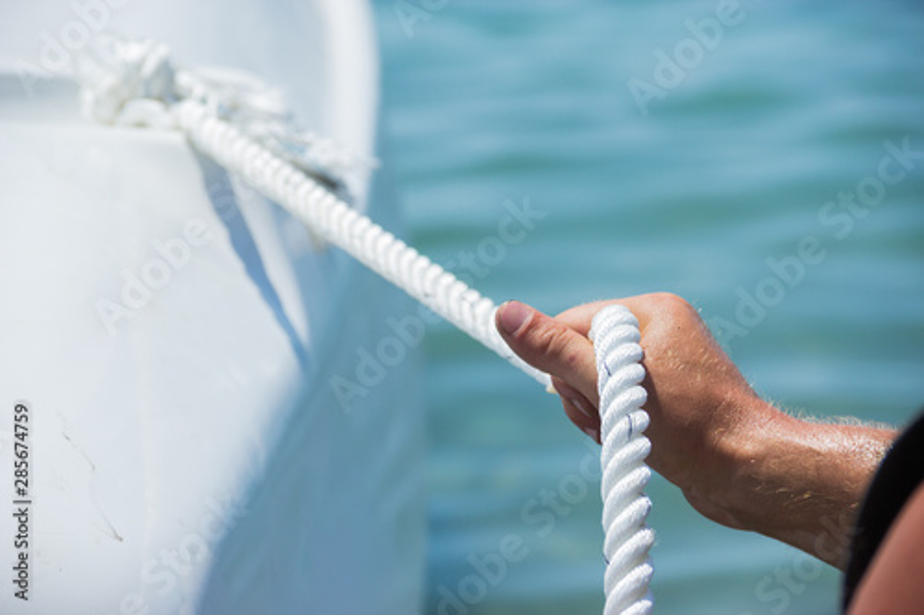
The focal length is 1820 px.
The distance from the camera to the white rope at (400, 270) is 93.2 cm.
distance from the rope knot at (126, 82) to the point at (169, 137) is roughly 4.9 cm
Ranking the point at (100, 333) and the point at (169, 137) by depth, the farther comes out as the point at (169, 137).
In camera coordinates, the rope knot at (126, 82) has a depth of 105.7 cm.
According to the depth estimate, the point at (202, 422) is 89.8 cm from the camera.
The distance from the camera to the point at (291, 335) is 100.3 cm.
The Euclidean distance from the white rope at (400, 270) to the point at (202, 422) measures 12.7 cm.
